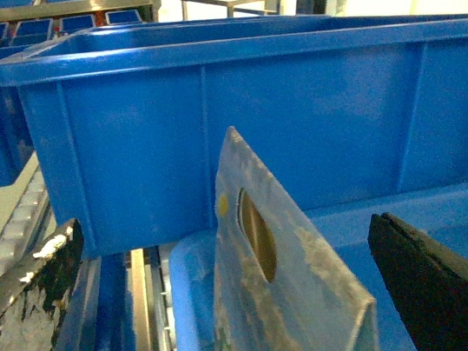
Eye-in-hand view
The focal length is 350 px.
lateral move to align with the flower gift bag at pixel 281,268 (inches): right by 0.6
